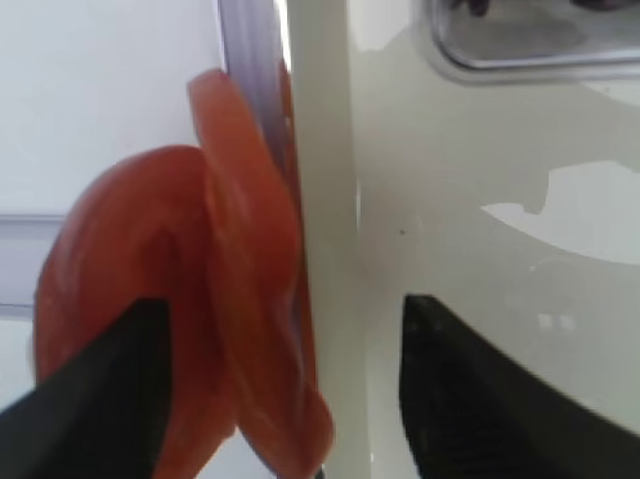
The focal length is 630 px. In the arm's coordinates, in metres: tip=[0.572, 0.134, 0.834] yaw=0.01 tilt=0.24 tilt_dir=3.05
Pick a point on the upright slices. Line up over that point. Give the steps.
Upright slices: pixel (210, 344)
Spot straight below the gripper: (287, 342)
Gap right in the image ≈ -0.021 m
Gap up in the image ≈ -0.012 m
Image right, in the arm's axes = (cos(yaw), sin(yaw)) = (cos(0.01), sin(0.01)) = (1.000, 0.010)
Image up, in the arm's axes = (-sin(yaw), cos(yaw)) = (-0.010, 1.000)
Move = gap right * image right + gap up * image up = -0.021 * (1.000, 0.010) + (-0.012) * (-0.010, 1.000) = (-0.021, -0.012) m
Goal = tip + move = (0.572, 0.134) + (-0.021, -0.012) = (0.551, 0.122) m
Length of the move = sqrt((-0.021)^2 + (-0.012)^2) = 0.024 m
Lined up before moving (within 0.02 m)? 0.024 >= 0.02, so no
